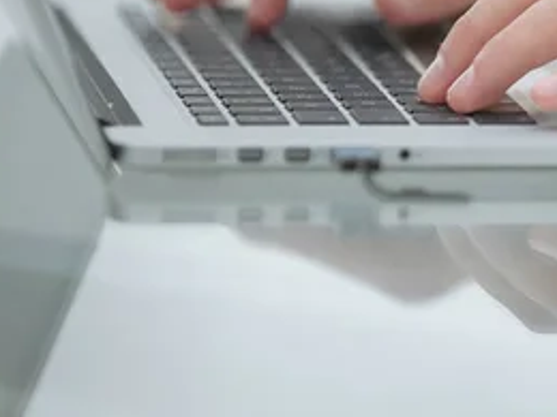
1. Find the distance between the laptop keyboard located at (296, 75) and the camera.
Looks like 83.9 centimeters.
